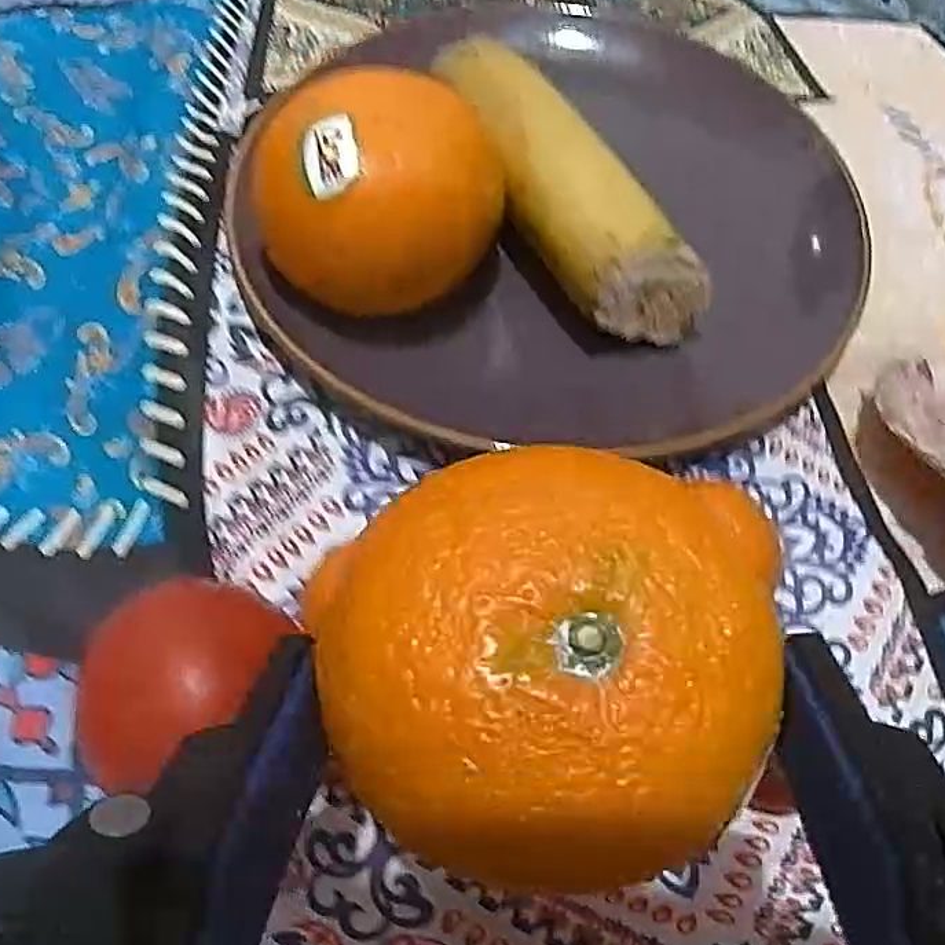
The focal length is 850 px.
1. Width across the orange @ x=373, y=175, please.
A: 6 centimeters B: 3 centimeters
A
2. What's the camera depth reading for the red tomato @ x=175, y=659?
A: 24 centimeters B: 13 centimeters
B
